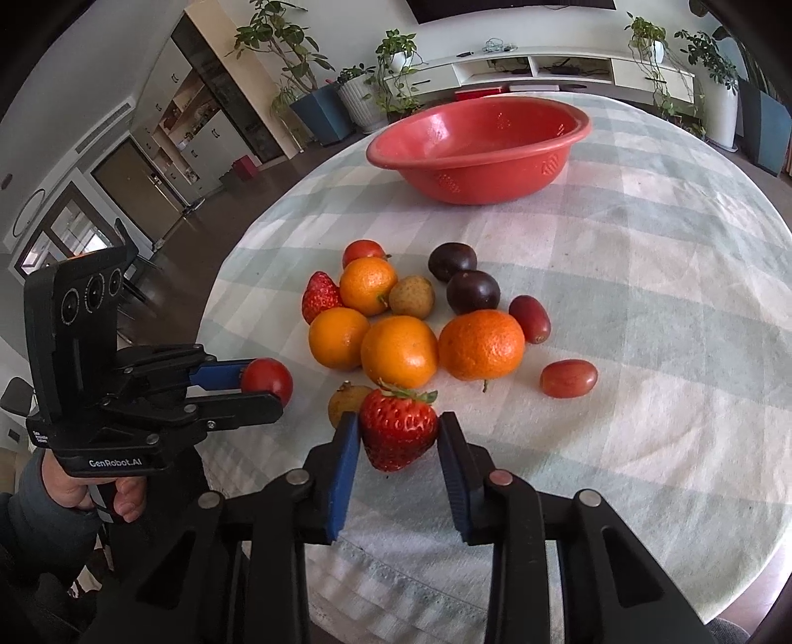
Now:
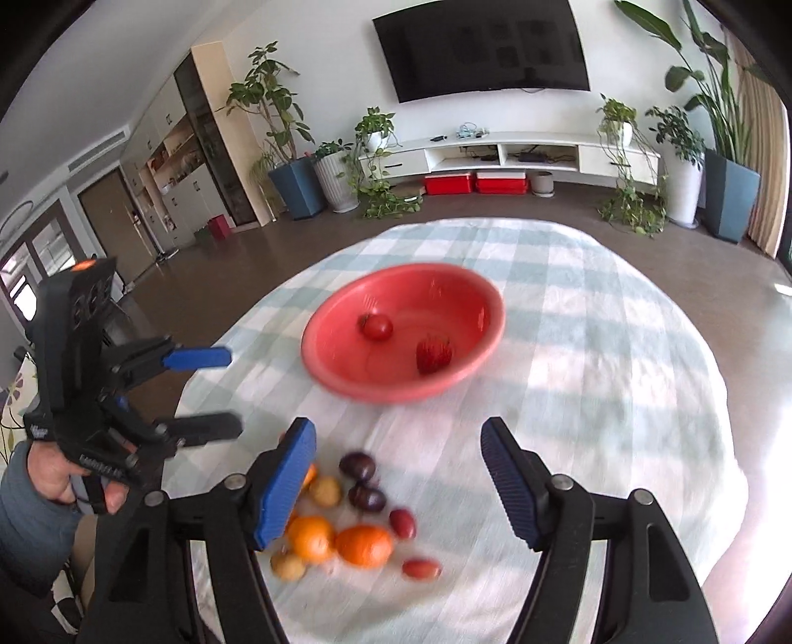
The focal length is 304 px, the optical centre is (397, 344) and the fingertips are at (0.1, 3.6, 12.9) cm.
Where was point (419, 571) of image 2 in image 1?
[566, 379]
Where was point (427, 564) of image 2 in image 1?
[576, 366]
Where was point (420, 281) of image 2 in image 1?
[485, 113]
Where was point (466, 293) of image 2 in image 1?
[538, 111]
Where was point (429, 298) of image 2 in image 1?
[498, 129]
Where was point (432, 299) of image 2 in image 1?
[501, 130]
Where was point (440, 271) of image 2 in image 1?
[506, 101]
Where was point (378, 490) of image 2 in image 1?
[489, 278]
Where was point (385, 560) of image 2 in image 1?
[516, 363]
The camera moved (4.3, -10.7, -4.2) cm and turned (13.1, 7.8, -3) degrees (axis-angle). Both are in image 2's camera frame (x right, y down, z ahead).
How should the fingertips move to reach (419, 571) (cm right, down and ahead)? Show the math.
Same point in image 1: (566, 379)
Lens distortion: too large to triangulate
Depth ≈ 16.1 cm
Right of the camera ≈ 1.5 cm
Down from the camera ≈ 15.1 cm
Offset = (right, down, depth) − fingertips = (1.5, 15.1, 16.1) − (0.1, 3.6, 12.9) = (1.4, 11.5, 3.2) cm
Is that point where the fingertips would close? no
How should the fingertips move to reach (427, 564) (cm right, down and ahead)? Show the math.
Same point in image 1: (576, 366)
Lens distortion: too large to triangulate
Depth ≈ 16.3 cm
Right of the camera ≈ 2.0 cm
Down from the camera ≈ 14.6 cm
Offset = (right, down, depth) − fingertips = (2.0, 14.6, 16.3) − (0.1, 3.6, 12.9) = (1.9, 11.0, 3.4) cm
Is that point where the fingertips would close? no
